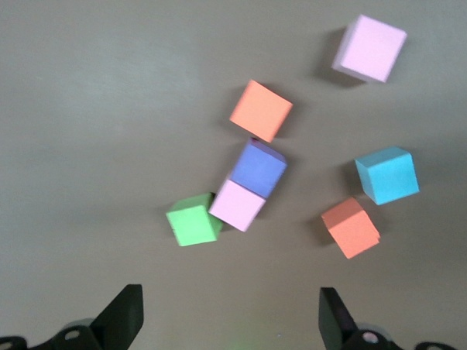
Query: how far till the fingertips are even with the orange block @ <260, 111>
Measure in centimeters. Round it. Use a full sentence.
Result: The remaining forward travel before the fingers are even with the orange block @ <260, 111> is 24 cm.
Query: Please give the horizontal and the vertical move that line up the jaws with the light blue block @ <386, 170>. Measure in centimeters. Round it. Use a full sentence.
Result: Pointing the fingers straight at the light blue block @ <386, 170> calls for a shift of 20 cm to the right and 7 cm up.
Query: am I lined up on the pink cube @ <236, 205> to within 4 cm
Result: yes
